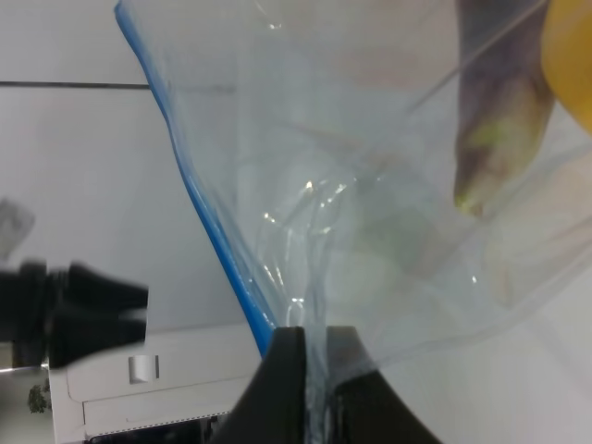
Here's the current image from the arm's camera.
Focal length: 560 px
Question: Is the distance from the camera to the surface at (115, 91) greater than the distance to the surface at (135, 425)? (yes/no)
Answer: No.

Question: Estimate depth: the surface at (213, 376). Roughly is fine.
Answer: Approximately 55 inches.

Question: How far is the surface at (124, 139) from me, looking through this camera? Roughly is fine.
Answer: Approximately 26 inches.

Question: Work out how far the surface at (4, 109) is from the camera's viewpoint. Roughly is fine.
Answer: Approximately 24 inches.

